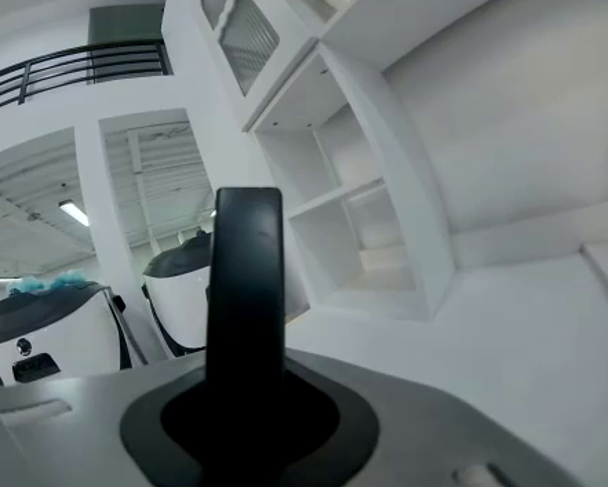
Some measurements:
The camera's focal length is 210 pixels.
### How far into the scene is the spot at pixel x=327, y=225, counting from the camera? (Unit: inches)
Roughly 22.7 in from the viewpoint.

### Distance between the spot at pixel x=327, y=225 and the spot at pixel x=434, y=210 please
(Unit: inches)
Estimated: 10.5 in.

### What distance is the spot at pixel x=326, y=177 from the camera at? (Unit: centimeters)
Depth: 61.0 cm.

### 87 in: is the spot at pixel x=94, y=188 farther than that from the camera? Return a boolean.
false

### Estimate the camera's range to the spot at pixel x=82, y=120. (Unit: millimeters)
About 888 mm from the camera.

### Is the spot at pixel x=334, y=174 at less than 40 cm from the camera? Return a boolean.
false

